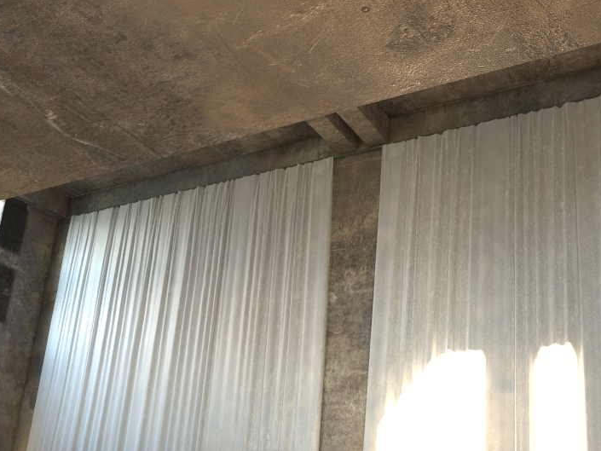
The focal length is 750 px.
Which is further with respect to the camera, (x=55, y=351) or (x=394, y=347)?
(x=55, y=351)

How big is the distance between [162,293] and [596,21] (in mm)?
13368

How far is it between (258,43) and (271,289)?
10.6 metres

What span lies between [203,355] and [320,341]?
273cm

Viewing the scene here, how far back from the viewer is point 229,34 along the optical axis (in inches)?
175

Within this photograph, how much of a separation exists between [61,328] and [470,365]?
1023 centimetres

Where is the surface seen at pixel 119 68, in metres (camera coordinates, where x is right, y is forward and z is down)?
(-1.14, 4.82, -0.98)

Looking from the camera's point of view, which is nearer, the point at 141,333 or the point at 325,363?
the point at 325,363

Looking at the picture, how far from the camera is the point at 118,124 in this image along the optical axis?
17.8ft

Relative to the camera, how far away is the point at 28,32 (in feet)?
15.0

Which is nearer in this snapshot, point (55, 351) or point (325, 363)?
point (325, 363)

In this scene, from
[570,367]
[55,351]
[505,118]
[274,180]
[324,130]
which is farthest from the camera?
[55,351]

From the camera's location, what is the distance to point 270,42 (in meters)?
4.46

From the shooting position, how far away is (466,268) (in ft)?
42.2

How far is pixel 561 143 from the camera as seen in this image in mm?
12870

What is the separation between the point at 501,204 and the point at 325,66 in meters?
8.99

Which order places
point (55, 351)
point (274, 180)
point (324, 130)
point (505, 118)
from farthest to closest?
point (55, 351)
point (274, 180)
point (324, 130)
point (505, 118)

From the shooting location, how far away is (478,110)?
14.2 meters

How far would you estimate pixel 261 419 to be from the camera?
13.7 metres

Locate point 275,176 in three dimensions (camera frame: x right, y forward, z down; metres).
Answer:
(-0.52, 15.95, -1.01)

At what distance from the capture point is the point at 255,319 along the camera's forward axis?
48.6 feet

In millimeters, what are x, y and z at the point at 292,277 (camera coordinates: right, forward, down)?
(-151, 14636, 1021)

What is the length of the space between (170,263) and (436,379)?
695cm
